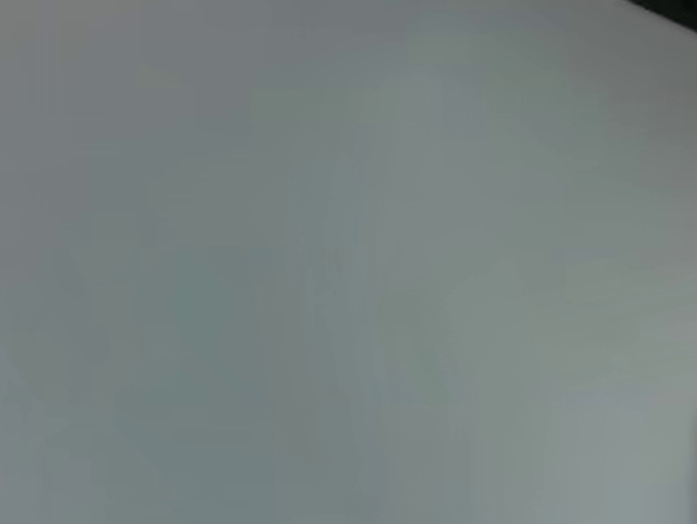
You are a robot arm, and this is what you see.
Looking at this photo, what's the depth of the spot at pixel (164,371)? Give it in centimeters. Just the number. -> 21.9
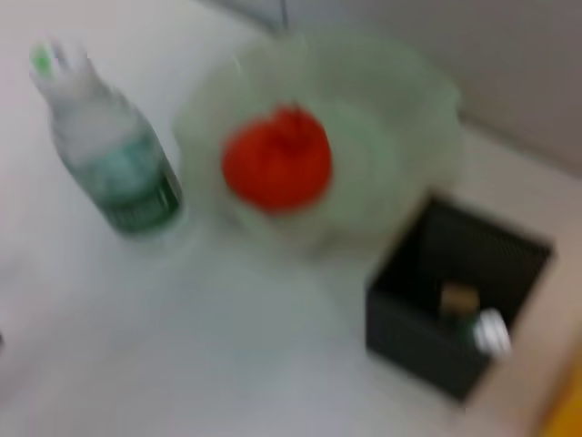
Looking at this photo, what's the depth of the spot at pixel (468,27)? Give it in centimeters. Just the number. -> 40.6
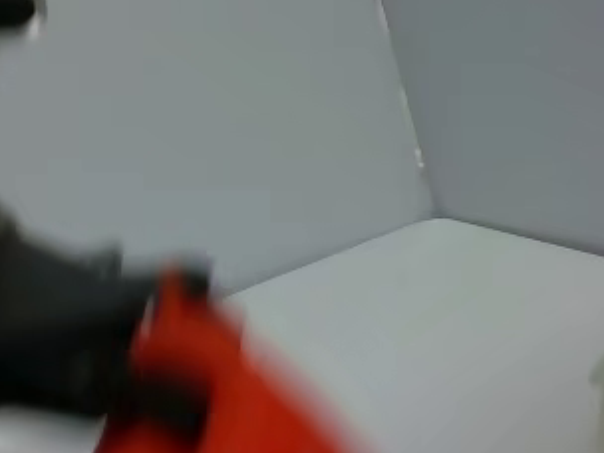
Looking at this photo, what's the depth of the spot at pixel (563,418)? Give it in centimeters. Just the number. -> 59.2
